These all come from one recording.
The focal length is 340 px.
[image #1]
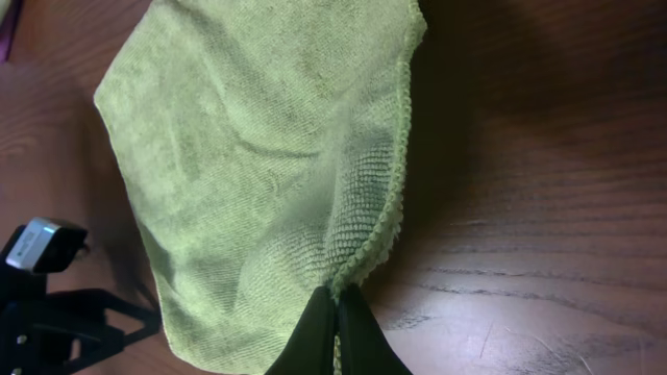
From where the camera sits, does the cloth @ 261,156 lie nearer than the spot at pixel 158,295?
yes
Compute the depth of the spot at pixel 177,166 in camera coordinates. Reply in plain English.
Close to 10.4 inches.
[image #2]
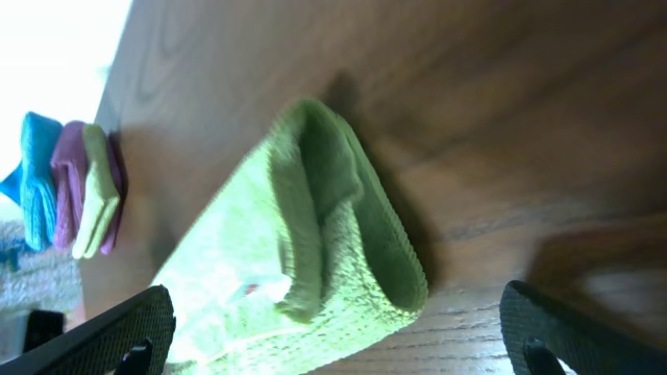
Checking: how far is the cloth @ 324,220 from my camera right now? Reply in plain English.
About 5.3 inches.
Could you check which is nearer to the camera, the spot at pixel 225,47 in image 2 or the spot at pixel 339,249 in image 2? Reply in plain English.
the spot at pixel 339,249 in image 2
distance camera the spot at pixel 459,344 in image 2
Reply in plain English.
Roughly 4.5 inches from the viewpoint.
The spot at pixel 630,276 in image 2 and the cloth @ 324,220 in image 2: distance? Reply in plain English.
Straight line: 3.6 inches.
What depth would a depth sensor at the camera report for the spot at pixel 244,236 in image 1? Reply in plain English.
I'd say 9.1 inches.
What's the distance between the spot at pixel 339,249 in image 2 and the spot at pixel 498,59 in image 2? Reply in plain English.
3.2 inches or so.
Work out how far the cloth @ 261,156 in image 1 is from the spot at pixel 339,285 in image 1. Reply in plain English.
About 5.5 inches apart.
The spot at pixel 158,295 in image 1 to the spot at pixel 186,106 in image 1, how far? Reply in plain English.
6.4 inches
